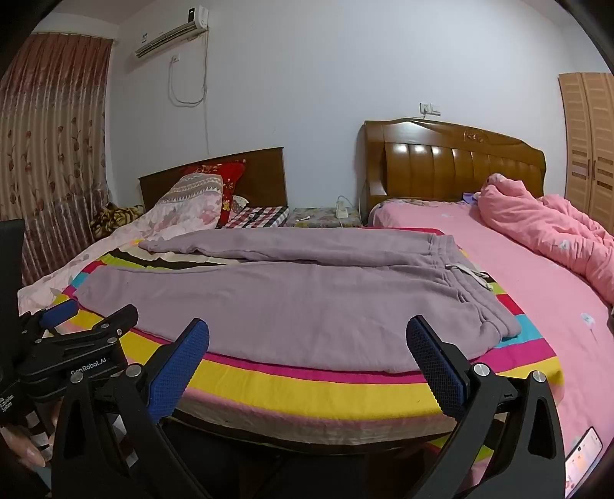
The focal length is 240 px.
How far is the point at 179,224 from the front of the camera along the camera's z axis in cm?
122.1

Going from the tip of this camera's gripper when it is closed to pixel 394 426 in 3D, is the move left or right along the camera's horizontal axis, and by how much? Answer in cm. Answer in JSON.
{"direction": "right", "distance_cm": 8.4}

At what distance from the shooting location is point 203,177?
4.676ft

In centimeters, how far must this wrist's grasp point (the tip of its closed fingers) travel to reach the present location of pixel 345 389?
13.5

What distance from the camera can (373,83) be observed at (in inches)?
53.45

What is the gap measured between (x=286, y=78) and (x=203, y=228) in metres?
1.262

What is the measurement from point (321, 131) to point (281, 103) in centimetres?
38.1

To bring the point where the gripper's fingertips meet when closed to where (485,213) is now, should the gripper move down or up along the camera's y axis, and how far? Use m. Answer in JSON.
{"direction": "up", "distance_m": 0.248}

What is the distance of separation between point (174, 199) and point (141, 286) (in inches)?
50.23

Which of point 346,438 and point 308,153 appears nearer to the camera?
point 346,438

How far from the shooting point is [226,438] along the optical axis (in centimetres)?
25.7

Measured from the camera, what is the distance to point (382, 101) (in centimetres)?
140.8

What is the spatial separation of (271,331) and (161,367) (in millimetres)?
237

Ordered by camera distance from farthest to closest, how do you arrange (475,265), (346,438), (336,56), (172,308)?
1. (336,56)
2. (475,265)
3. (172,308)
4. (346,438)

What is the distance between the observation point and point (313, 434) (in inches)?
7.83

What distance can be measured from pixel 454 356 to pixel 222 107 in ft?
6.733

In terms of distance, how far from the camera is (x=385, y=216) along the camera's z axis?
1204 mm

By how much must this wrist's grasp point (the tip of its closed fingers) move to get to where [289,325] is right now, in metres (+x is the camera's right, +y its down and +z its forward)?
(-0.027, 0.058, 0.174)

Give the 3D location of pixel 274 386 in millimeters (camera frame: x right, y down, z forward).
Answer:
(-36, 139, 218)

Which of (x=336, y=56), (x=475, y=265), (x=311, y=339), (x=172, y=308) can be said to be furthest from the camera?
(x=336, y=56)

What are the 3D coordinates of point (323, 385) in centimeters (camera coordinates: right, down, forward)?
(1.5, 13.6, 21.8)

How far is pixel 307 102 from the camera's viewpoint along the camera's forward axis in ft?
4.856

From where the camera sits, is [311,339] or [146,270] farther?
[146,270]

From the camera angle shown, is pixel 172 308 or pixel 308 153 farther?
pixel 308 153

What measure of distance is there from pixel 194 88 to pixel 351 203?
5.524ft

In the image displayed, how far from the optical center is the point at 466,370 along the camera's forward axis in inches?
2.52

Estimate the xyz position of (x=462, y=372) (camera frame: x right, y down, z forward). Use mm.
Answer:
(55, 42, 63)
